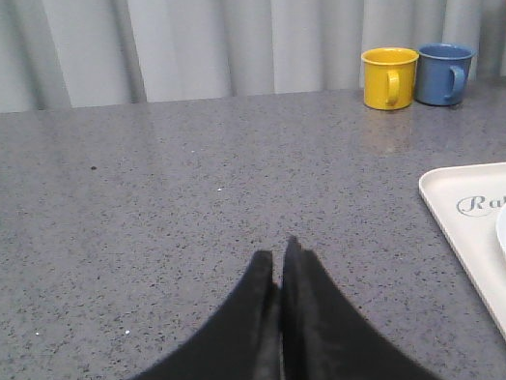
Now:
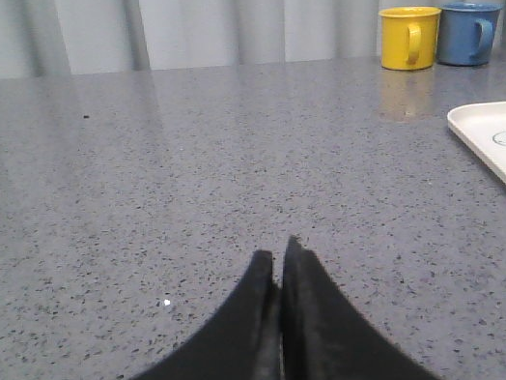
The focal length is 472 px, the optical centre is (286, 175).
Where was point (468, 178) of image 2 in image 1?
[433, 254]
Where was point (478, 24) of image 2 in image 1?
[452, 71]
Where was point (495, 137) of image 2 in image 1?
[459, 204]
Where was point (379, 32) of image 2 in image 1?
[362, 69]
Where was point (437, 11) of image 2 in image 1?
[415, 56]
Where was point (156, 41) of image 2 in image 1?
[152, 75]
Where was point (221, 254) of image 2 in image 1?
hidden
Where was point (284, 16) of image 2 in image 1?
[273, 52]
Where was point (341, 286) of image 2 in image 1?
hidden
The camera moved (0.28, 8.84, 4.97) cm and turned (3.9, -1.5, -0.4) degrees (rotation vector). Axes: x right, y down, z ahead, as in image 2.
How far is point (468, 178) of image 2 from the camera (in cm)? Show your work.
Match in image 1: (433, 254)
Lens distortion: small
With the camera's turn undone = (433, 254) rotated by (-3.9, 1.5, 0.4) degrees = (448, 289)
Disparity in y = 289 − 178 = 111 px
Pixels from centre = 289 − 175 = 114 px
Depth = (focal length × move down − pixels from centre × move ahead) / disparity = (472 × 8.84 − 114 × 4.97) / 111 = (4172.48 − 566.58) / 111 = 3605.9 / 111 = 32.5 cm
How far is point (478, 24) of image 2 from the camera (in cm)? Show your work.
Match in image 1: (452, 71)
Lens distortion: small
With the camera's turn undone = (452, 71) rotated by (-3.9, 1.5, 0.4) degrees = (464, 105)
Disparity in y = 105 − 24 = 81 px
Pixels from centre = 105 − 175 = -70 px
Depth = (focal length × move down − pixels from centre × move ahead) / disparity = (472 × 8.84 − (-70) × 4.97) / 81 = (4172.48 − (-347.9)) / 81 = 4520.38 / 81 = 55.8 cm
